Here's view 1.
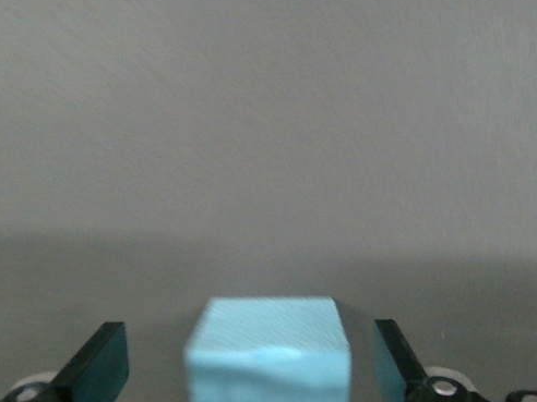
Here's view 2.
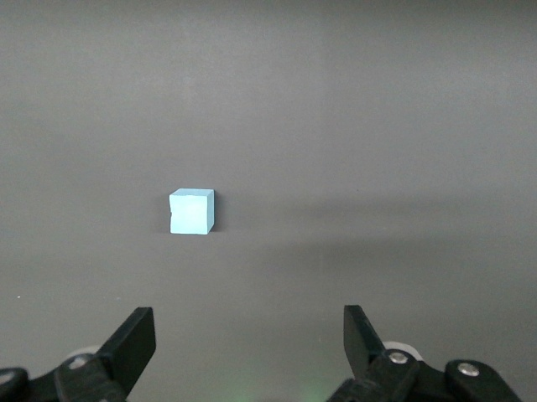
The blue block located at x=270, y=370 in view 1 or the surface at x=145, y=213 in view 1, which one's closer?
blue block located at x=270, y=370 in view 1
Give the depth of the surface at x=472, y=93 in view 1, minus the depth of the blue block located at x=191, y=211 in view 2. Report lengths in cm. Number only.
-31.9
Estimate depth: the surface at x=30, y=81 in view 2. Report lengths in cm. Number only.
51.1
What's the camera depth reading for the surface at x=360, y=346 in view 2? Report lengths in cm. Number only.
12.2
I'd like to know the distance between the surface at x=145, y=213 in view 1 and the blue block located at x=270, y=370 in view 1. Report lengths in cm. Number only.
8.9
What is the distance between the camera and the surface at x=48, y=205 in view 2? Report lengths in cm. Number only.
56.1
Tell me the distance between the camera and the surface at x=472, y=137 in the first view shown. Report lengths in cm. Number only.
18.2
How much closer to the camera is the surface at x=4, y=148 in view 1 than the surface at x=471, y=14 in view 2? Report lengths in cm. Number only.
28.6
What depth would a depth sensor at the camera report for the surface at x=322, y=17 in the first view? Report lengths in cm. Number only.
17.9
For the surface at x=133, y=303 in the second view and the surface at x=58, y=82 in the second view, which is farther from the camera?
surface at x=133, y=303 in the second view
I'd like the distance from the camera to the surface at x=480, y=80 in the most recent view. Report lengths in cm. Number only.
50.1
